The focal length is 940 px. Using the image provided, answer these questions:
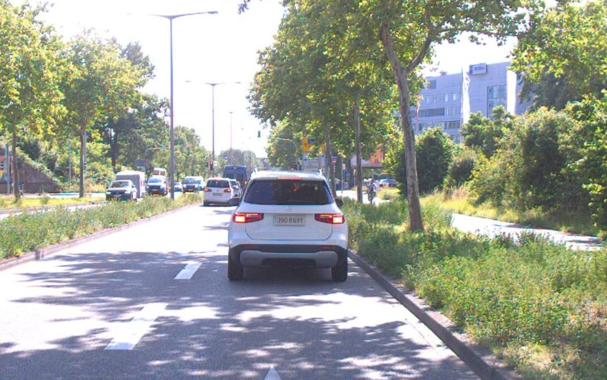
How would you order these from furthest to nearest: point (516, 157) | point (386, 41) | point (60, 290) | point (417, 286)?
point (516, 157), point (386, 41), point (60, 290), point (417, 286)

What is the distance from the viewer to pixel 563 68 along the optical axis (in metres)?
24.2

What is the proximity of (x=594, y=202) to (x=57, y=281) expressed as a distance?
22.1 meters

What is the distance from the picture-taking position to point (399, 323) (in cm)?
1014

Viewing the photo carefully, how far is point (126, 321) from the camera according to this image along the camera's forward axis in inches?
397

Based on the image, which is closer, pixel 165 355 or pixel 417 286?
pixel 165 355

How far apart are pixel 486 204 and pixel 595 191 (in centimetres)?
1884

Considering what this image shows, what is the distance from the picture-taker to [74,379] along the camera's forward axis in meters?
7.15

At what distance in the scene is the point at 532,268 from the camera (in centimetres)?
1228

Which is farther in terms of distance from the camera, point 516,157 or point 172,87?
point 172,87

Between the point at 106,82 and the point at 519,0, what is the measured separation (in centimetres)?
4749

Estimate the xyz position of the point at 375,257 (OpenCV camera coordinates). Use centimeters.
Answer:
(121, 109, 1607)

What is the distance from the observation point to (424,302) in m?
10.9

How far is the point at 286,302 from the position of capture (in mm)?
11830

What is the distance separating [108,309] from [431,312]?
3767 mm

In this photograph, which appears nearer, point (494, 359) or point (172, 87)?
point (494, 359)

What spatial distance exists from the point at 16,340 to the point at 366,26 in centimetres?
1683

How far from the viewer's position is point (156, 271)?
15750 mm

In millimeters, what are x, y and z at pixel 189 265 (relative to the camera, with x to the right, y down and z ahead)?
(-2041, 1286, 16866)

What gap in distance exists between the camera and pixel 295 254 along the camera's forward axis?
44.0 feet

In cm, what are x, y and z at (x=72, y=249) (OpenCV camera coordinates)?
(-501, 123, 2029)

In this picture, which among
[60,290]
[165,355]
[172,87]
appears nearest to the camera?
[165,355]

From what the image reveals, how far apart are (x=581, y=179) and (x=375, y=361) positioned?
2512 cm
